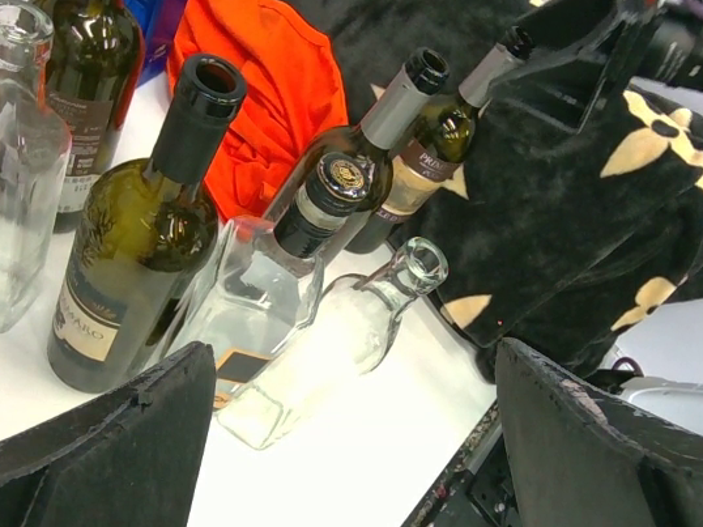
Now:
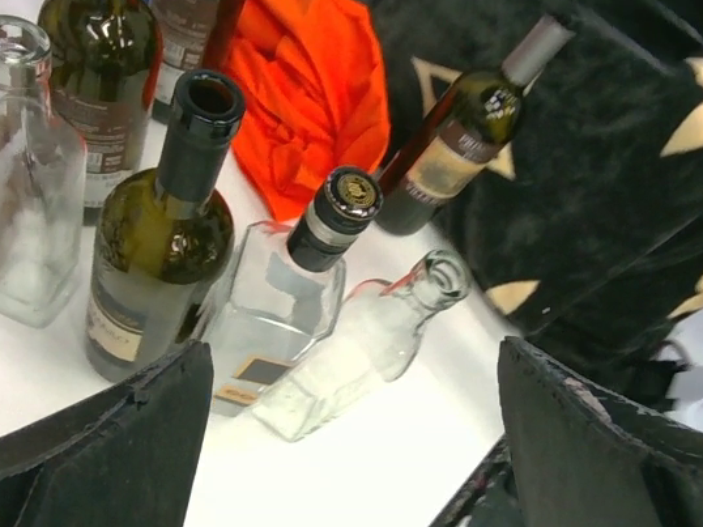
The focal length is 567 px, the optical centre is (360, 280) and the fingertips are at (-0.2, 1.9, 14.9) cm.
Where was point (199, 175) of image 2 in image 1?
[194, 158]
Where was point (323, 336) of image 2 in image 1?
[304, 325]
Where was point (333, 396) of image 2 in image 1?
[301, 403]
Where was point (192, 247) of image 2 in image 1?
[178, 237]
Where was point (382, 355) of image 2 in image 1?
[359, 345]
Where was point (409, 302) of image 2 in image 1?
[386, 293]
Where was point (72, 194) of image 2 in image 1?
[51, 189]
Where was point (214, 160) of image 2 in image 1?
[211, 142]
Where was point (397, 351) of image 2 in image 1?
[375, 340]
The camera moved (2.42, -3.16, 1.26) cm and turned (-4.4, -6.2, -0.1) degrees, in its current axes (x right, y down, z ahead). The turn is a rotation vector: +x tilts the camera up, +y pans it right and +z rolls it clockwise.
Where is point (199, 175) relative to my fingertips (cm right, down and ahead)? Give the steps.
Same point in image 1: (194, 158)
Lens distortion: small
With the camera's turn undone = (194, 158) rotated by (4.4, 6.2, 0.1) degrees = (257, 115)
Disparity in y = 115 − 175 = -60 px
Pixels from centre = 115 − 280 = -165 px
Depth = (focal length × move down − pixels from centre × move ahead) / disparity = (567 × (-3.16) − (-165) × 1.26) / (-60) = (-1791.72 − (-207.9)) / (-60) = -1583.82 / (-60) = 26.4 cm
Right of the camera = (x − centre x) × depth / focal length = (199 − 360) × 26.4 / 567 = -7.5 cm
Down from the camera = (y − centre y) × depth / focal length = (175 − 280) × 26.4 / 567 = -4.9 cm
Offset = (right, down, depth) − fingertips = (-7.5, -4.9, 26.4) − (-0.2, 1.9, 14.9) = (-7.3, -6.8, 11.5) cm
If I closed now, would that point be between the fingertips? no
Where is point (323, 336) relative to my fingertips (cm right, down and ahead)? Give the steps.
Same point in image 1: (304, 325)
Lens distortion: small
With the camera's turn undone = (304, 325) rotated by (4.4, 6.2, 0.1) degrees = (366, 281)
Disparity in y = 281 − 336 = -55 px
Pixels from centre = 281 − 280 = 1 px
Depth = (focal length × move down − pixels from centre × move ahead) / disparity = (567 × (-3.16) − 1 × 1.26) / (-55) = (-1791.72 − 1.26) / (-55) = -1792.98 / (-55) = 32.6 cm
Right of the camera = (x − centre x) × depth / focal length = (323 − 360) × 32.6 / 567 = -2.1 cm
Down from the camera = (y − centre y) × depth / focal length = (336 − 280) × 32.6 / 567 = 3.2 cm
Offset = (right, down, depth) − fingertips = (-2.1, 3.2, 32.6) − (-0.2, 1.9, 14.9) = (-1.9, 1.3, 17.7) cm
If I closed now, would that point be between the fingertips? no
